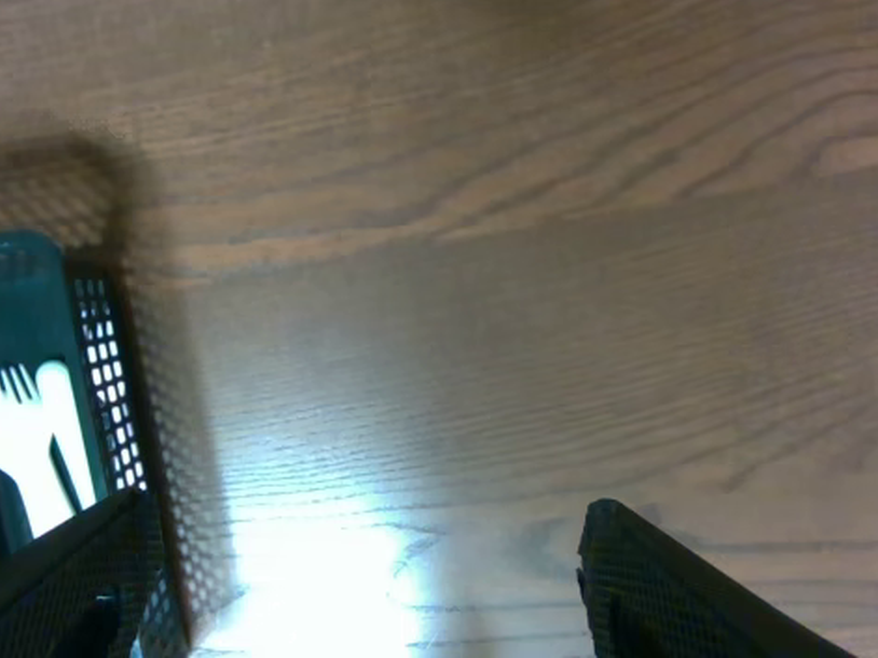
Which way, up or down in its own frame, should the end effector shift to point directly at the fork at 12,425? Down.
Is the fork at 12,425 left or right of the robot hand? Left.
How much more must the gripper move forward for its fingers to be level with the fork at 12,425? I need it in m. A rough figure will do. 0.24 m.
